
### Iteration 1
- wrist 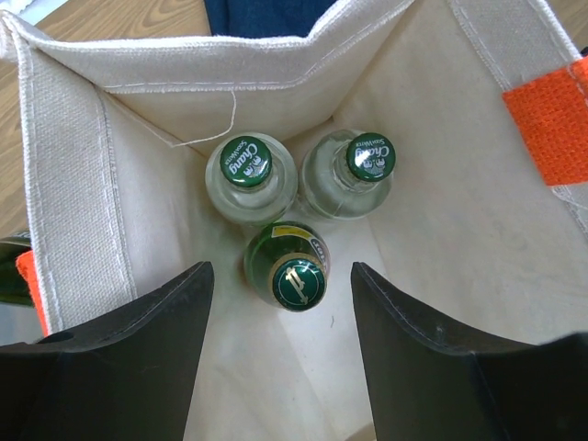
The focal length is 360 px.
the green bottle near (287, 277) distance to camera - 17cm.

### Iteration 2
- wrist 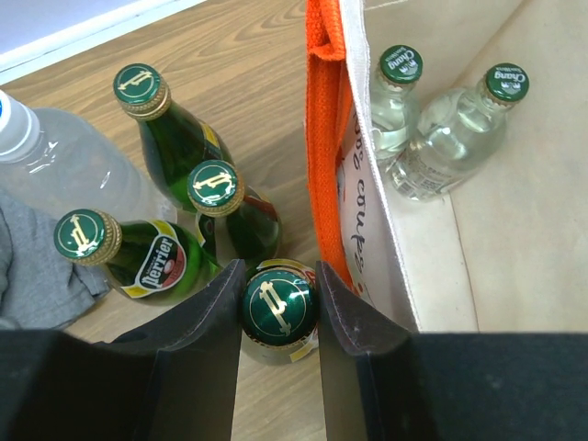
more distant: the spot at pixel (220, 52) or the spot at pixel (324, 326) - The spot at pixel (220, 52).
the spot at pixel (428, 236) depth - 37cm.

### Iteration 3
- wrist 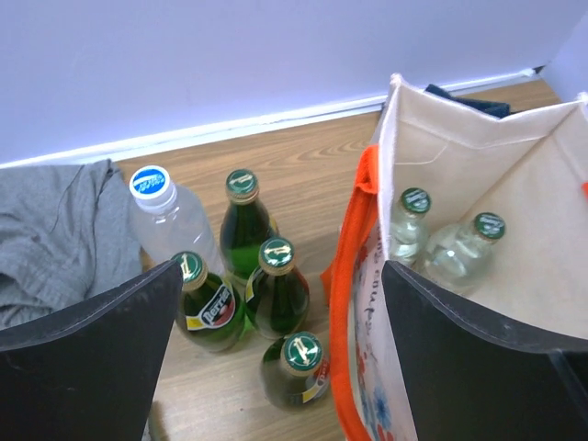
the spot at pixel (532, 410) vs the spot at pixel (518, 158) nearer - The spot at pixel (532, 410).
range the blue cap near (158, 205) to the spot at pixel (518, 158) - 30cm.
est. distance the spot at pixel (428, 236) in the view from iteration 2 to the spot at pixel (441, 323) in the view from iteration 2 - 9cm.
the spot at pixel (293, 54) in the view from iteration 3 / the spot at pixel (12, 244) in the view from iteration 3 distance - 42cm.
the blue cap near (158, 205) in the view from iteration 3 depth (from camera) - 28cm.
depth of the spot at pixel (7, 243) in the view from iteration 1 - 21cm.
